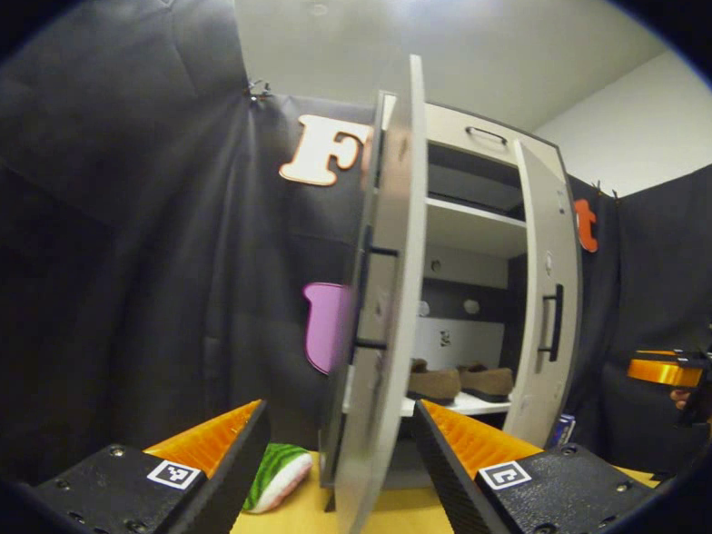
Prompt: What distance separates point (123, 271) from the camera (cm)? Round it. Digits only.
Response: 38

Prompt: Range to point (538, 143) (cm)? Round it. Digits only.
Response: 63

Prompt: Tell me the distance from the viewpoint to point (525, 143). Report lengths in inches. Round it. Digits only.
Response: 24

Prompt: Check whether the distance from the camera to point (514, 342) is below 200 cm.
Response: yes

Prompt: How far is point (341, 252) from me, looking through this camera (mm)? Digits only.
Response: 817

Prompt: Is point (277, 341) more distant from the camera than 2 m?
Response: no

